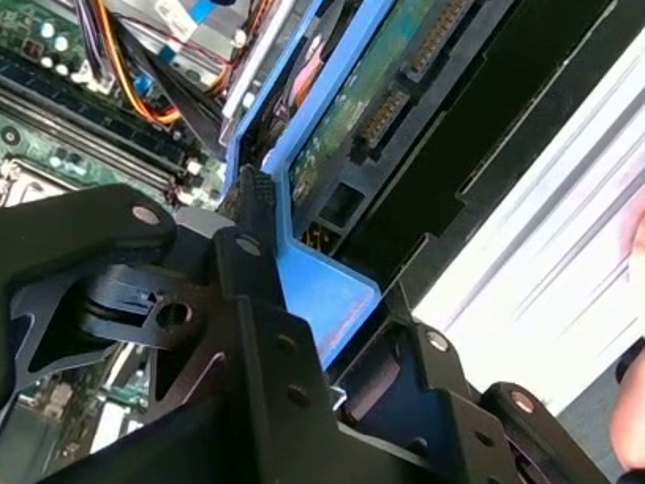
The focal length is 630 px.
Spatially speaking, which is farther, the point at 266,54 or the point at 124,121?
the point at 124,121

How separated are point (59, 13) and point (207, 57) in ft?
0.32

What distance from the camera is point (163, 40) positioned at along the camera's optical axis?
0.32m

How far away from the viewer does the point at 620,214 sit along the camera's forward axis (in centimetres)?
45.2

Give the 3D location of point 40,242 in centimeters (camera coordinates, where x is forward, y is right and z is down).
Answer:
(8.9, -4.2, 0.0)

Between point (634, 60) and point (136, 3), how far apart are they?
0.30 meters

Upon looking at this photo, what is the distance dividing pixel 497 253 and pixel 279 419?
0.40 m

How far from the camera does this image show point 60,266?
0.09 metres

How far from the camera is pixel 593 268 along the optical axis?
471 mm

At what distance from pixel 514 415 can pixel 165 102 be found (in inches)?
11.30

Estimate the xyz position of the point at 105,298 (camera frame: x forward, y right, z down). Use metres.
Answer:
(0.104, -0.037, 0.010)

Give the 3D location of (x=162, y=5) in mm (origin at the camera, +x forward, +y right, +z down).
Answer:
(311, -80, -118)

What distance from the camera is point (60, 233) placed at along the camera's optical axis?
93 millimetres

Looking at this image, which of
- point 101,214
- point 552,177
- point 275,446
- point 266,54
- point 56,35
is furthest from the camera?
point 552,177

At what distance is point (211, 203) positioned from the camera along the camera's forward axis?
0.40m

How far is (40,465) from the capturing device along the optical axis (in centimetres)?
39.5

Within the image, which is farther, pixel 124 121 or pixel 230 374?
pixel 124 121

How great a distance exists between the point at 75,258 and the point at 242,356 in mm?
30

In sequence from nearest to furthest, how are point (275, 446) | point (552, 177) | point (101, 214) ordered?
1. point (275, 446)
2. point (101, 214)
3. point (552, 177)

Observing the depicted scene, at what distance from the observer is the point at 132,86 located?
0.32 m

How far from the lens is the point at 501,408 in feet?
0.39

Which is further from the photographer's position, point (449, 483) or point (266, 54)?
point (266, 54)

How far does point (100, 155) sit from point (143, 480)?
1.101ft
